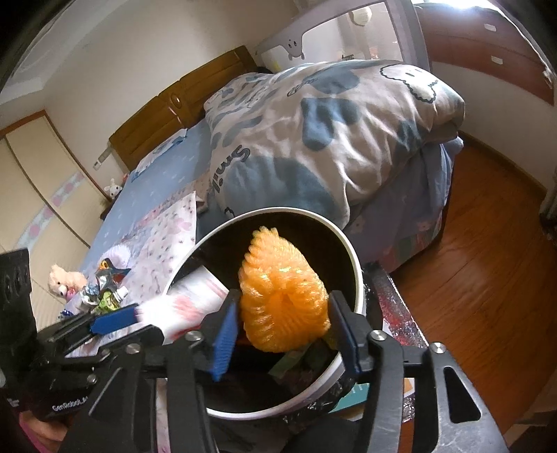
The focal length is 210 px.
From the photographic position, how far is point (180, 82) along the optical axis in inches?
61.02

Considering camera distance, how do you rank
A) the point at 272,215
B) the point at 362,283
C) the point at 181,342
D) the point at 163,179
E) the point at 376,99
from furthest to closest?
the point at 163,179
the point at 376,99
the point at 272,215
the point at 362,283
the point at 181,342

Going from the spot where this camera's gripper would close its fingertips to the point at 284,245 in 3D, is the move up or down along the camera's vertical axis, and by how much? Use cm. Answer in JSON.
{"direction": "up", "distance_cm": 3.2}

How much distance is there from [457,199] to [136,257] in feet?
3.973

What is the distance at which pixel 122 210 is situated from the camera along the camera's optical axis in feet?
3.642

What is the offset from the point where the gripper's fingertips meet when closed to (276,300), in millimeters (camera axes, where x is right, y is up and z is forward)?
(-5, 1, -10)

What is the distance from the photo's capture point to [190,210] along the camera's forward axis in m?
0.390

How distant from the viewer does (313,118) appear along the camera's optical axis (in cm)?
32.6

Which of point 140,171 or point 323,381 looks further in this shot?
point 140,171

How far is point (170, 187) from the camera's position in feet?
2.652

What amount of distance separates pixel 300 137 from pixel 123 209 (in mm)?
1287

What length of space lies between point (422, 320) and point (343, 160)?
60.1 cm

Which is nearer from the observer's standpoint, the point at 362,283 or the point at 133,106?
the point at 362,283

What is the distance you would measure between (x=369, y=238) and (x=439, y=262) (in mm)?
460

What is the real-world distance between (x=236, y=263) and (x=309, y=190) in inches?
5.50

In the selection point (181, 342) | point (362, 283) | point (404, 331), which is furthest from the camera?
point (404, 331)

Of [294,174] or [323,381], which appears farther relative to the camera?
[294,174]

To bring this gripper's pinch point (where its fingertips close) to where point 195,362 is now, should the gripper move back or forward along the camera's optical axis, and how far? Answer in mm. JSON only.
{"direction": "back", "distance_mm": 66}

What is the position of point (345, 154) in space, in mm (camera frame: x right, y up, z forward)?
(90, 122, 283)

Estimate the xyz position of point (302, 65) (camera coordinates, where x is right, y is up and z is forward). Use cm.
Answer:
(8.5, 76.3, 71.4)

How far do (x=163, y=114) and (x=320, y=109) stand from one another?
2.170 m

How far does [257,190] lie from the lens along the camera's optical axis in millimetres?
343

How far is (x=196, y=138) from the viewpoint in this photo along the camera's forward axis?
1.307m

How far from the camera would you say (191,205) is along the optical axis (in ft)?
1.311

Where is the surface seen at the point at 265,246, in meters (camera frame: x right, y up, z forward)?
(-0.012, -0.005, 0.145)

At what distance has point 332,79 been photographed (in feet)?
1.191

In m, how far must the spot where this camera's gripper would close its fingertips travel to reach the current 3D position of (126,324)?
0.153
